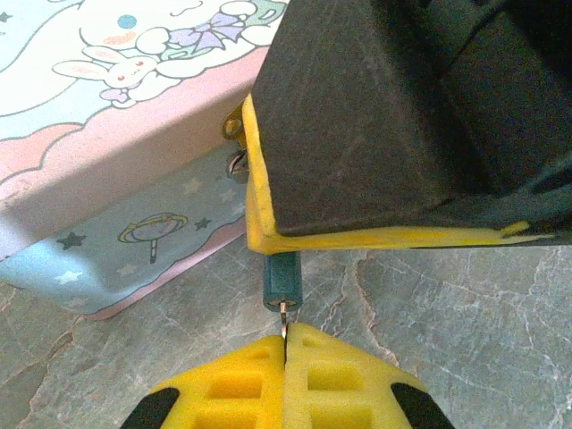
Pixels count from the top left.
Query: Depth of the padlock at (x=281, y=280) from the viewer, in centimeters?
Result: around 9.4 cm
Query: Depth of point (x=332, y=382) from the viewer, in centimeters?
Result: around 6.7 cm
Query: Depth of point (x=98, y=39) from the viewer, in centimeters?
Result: around 9.9 cm
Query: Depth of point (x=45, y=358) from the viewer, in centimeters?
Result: around 13.0 cm
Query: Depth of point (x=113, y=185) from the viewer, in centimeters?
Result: around 8.4 cm
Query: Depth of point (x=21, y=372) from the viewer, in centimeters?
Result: around 12.8 cm
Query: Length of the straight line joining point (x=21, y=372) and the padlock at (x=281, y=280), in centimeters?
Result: around 10.9 cm
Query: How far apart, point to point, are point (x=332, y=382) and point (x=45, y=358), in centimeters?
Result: around 11.9 cm
